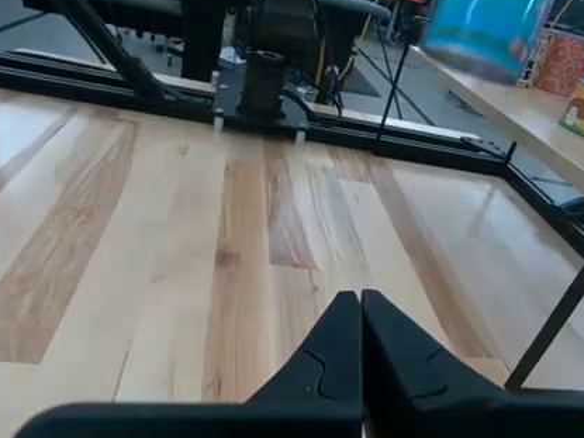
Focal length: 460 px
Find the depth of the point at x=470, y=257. I'd estimate 0.444 meters.
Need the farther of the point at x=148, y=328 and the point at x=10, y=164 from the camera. the point at x=10, y=164
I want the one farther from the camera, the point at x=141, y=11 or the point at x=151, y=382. My answer is the point at x=141, y=11.
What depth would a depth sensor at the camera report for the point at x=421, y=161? The camera is 0.643 meters from the point at x=421, y=161.
